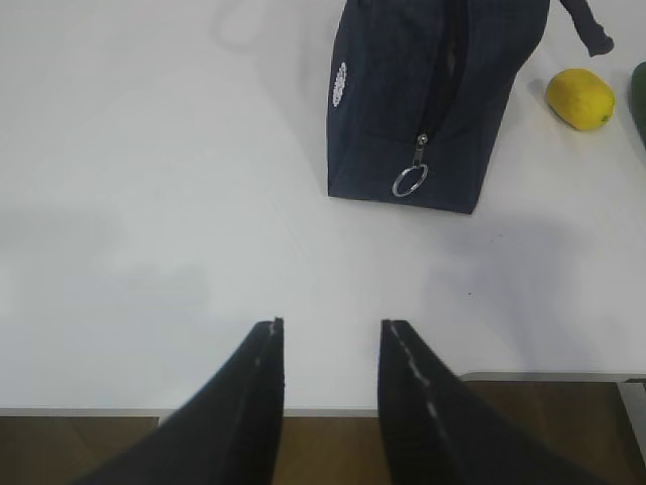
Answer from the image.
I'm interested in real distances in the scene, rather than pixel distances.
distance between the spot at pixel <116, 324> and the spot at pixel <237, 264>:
77 mm.
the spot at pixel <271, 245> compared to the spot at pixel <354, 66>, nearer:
The spot at pixel <354, 66>.
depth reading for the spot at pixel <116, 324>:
287 mm.
